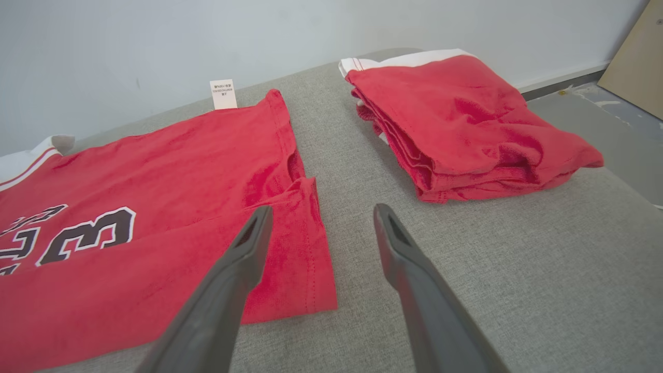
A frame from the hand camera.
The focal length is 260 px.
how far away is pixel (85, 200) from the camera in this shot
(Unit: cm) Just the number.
22.6
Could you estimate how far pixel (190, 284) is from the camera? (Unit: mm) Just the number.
152
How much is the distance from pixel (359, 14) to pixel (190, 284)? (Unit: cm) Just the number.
54.8
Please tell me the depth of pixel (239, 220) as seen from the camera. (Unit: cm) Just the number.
17.1
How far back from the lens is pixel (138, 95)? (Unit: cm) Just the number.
46.6
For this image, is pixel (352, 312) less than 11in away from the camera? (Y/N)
Y
